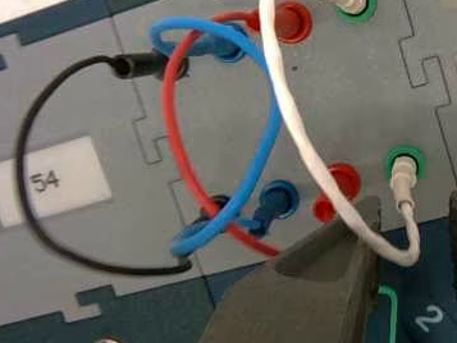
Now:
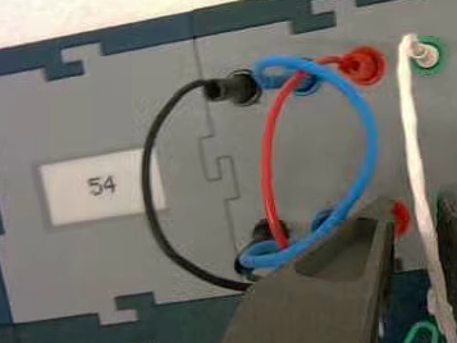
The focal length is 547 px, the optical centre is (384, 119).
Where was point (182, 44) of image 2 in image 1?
[100, 23]
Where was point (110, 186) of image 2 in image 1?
[53, 181]
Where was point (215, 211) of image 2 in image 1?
[161, 195]
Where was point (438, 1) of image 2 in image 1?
out of view
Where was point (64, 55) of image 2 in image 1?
out of view
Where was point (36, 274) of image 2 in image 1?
out of view
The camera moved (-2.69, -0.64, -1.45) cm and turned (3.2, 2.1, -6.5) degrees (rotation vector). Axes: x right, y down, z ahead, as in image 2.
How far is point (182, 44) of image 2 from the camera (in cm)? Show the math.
In image 1: (100, 23)
Lens distortion: small
Corrected for the turn = (100, 23) rotated by (-3.2, -2.1, 6.5) degrees = (88, 20)
Parallax in x = 88 - 182 = -94 px
Pixels from centre = 88 - 384 = -296 px
Depth = (focal length × move right - pixels from centre × move ahead) / parallax = (547 × (-2.69) - (-296) × (-1.45)) / (-94) = (-1471.43 - 429.2) / (-94) = -1900.63 / (-94) = 20.2 cm
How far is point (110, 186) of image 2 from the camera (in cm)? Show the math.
In image 1: (53, 181)
Lens distortion: small
Corrected for the turn = (53, 181) rotated by (-3.2, -2.1, 6.5) degrees = (16, 174)
Parallax in x = 16 - 110 = -94 px
Pixels from centre = 16 - 384 = -368 px
Depth = (focal length × move right - pixels from centre × move ahead) / parallax = (547 × (-2.69) - (-368) × (-1.45)) / (-94) = (-1471.43 - 533.6) / (-94) = -2005.03 / (-94) = 21.3 cm
